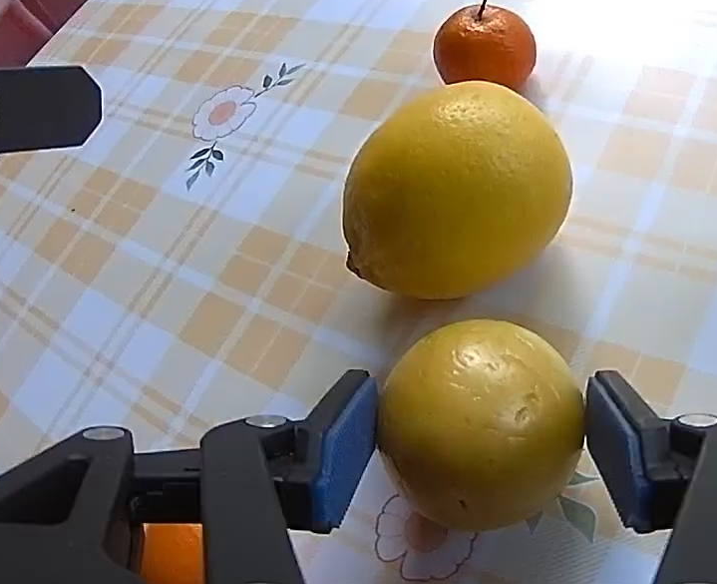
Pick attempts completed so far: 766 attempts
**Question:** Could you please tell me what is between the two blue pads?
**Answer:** A round yellow-green fruit

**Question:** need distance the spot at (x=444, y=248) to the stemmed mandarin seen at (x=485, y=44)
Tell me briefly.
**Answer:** My estimate is 8.8 centimetres.

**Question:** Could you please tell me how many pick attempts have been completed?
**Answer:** So far, 766 pick attempts have been completed.

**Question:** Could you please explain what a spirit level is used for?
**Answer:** A spirit level is used to check whether a surface is perfectly horizontal or vertical.

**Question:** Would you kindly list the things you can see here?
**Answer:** I can see a round yellow-green fruit, a larger yellow citrus fruit, a small orange fruit with a stem, part of another orange item, a checked floral tablecloth, and dark gripper parts.

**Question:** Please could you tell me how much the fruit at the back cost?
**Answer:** Sorry, I can't tell its price.

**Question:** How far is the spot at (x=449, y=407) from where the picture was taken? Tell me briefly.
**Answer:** It's roughly 12.3 centimetres from the lens.

